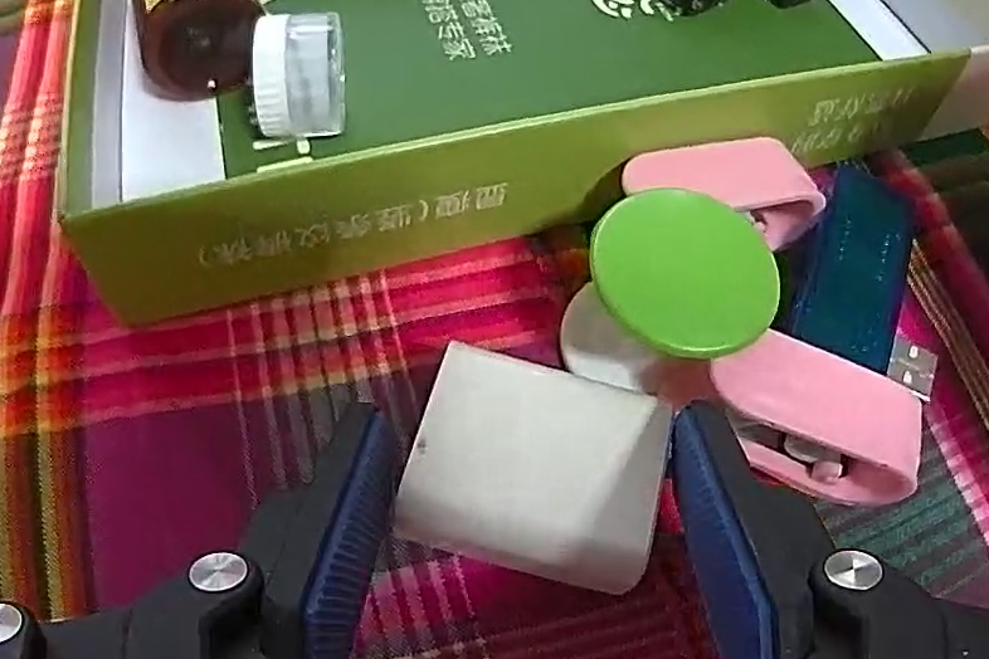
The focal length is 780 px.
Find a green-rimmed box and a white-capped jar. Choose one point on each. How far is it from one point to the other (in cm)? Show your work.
Green-rimmed box: at (329, 237), depth ≈ 13.9 cm
White-capped jar: at (297, 76), depth ≈ 15.3 cm
Gap across the image ≈ 3.5 cm
Depth gap = 15.3 - 13.9 = 1.4 cm
Total distance = √(gap across the image² + depth gap²) = √(3.5² + 1.4²) = 3.8 cm
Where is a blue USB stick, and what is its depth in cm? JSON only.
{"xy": [860, 274], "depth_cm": 14.9}
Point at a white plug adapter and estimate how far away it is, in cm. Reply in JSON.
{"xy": [536, 482], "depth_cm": 11.3}
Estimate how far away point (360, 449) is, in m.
0.103
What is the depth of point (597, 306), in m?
0.150
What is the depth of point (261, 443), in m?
0.130
